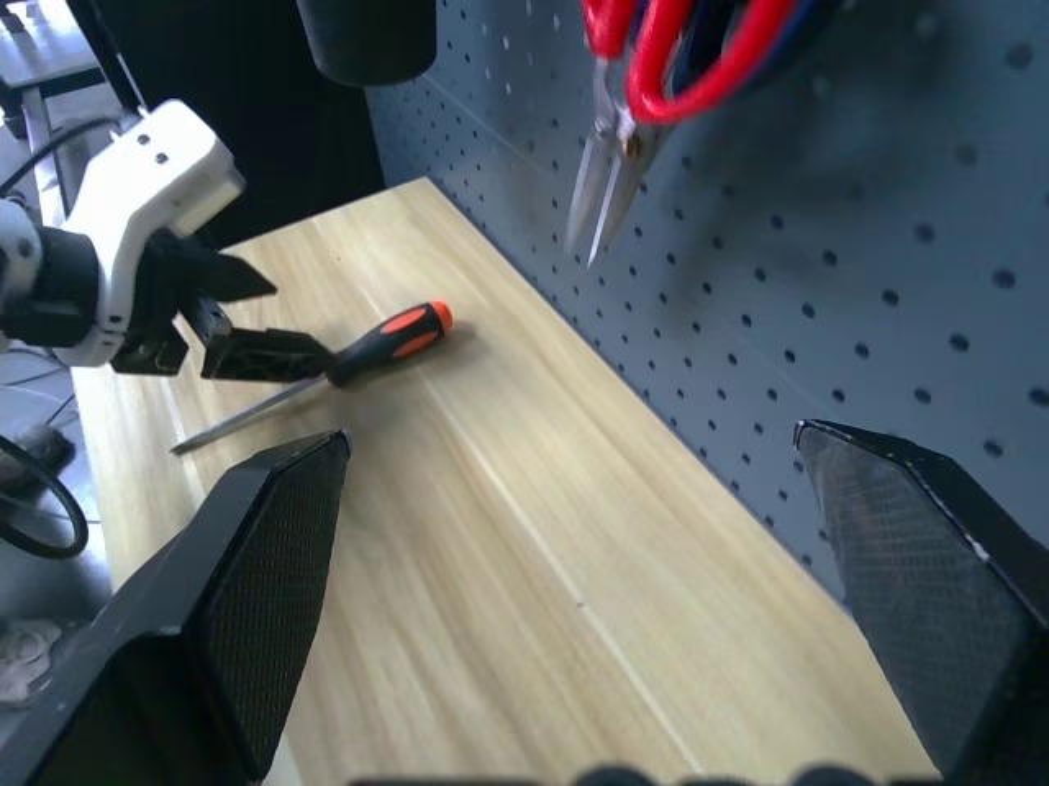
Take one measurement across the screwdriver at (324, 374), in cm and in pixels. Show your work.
True size ≈ 18.2 cm
Opposite edges: (171, 451), (449, 312)
Size in the image = √((449 − 171)² + (451 − 312)²) = 311 px
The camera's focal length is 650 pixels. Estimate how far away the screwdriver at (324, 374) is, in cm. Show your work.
Distance = focal length × true size ÷ size in the image = 650 × 18.2 ÷ 311 = 38.0 cm
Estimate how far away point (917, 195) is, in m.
0.178
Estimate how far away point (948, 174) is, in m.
0.168
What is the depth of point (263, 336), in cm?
32.5
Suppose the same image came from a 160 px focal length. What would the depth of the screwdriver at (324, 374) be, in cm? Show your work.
Distance = focal length × true size ÷ size in the image = 160 × 18.2 ÷ 311 = 9.4 cm
